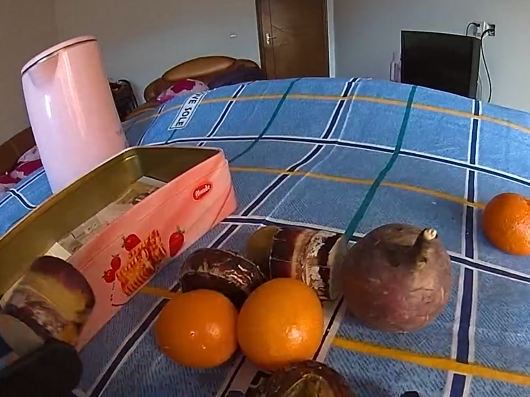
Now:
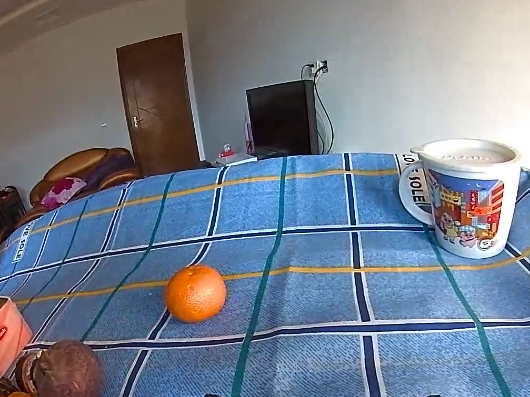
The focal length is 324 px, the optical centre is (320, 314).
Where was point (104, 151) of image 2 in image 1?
[231, 61]
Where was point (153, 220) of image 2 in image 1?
[397, 124]
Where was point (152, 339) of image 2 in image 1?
[471, 258]
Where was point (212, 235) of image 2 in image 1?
[475, 164]
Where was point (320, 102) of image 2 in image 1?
[484, 63]
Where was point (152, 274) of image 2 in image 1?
[419, 181]
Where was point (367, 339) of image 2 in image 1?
out of view
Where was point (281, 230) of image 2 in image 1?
out of view
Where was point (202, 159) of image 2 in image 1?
hidden
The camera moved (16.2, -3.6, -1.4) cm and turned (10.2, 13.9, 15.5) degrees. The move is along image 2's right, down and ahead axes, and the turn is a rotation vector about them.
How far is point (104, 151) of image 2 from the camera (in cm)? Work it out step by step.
In image 1: (231, 61)
Lens distortion: too large to triangulate
Depth by eye ~ 279.5 cm
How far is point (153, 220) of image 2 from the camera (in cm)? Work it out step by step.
In image 1: (397, 124)
Lens distortion: too large to triangulate
Depth by eye ~ 35.0 cm
